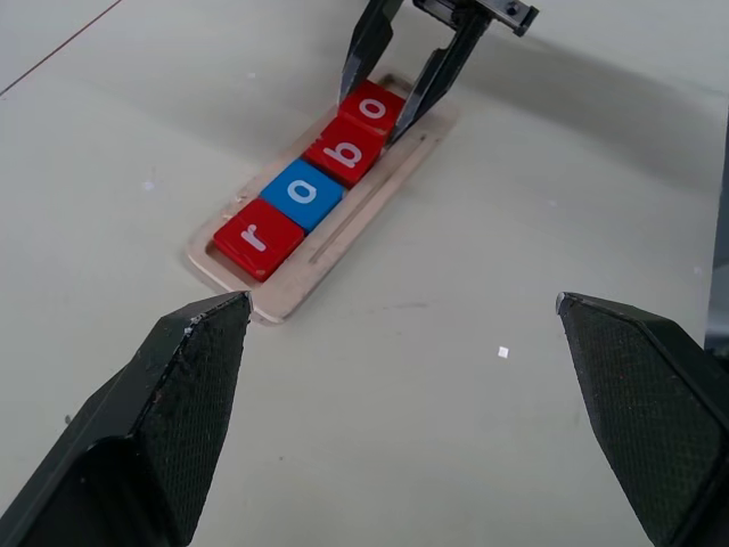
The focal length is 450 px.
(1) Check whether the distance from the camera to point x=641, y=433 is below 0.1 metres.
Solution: Yes.
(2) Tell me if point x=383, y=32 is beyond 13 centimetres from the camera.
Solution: Yes.
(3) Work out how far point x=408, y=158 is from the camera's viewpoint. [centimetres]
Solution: 24.0
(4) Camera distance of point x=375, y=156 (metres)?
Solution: 0.232
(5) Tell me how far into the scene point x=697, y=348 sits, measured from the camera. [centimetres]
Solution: 6.9
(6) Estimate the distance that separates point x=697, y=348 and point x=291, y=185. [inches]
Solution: 7.1
